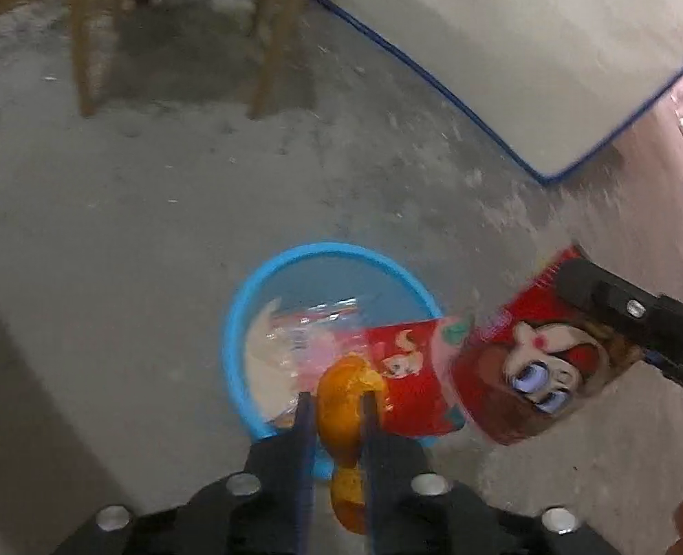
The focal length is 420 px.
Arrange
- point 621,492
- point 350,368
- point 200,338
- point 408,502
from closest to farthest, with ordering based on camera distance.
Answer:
point 408,502 → point 350,368 → point 200,338 → point 621,492

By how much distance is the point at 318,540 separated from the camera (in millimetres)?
510

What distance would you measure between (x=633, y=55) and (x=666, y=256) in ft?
3.010

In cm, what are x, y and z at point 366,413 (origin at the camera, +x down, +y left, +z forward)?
(3.6, -0.7, 10.9)

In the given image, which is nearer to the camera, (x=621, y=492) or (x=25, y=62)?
(x=25, y=62)

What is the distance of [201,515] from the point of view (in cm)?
6.4

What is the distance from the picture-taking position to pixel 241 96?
0.814 meters

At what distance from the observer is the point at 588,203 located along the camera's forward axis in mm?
1145

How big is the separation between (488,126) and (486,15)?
31.6 cm

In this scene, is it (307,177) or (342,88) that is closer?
(307,177)

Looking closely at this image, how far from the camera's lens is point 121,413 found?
494 millimetres

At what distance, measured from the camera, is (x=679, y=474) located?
0.849m

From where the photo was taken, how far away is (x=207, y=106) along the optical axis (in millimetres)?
772

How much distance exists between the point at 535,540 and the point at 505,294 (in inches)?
32.62

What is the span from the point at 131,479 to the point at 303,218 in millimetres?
502

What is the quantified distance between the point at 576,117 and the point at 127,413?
113.3 centimetres

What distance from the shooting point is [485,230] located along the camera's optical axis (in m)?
0.893

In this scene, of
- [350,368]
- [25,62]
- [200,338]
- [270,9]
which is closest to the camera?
[350,368]

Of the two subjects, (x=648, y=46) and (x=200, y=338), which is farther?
(x=648, y=46)

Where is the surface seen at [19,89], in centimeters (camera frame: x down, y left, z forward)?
(-41.0, 67.6, 63.4)

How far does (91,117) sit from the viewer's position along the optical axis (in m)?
0.669

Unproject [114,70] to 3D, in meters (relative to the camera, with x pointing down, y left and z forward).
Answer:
(-0.452, 0.483, 0.734)

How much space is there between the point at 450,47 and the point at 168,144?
2.495 ft
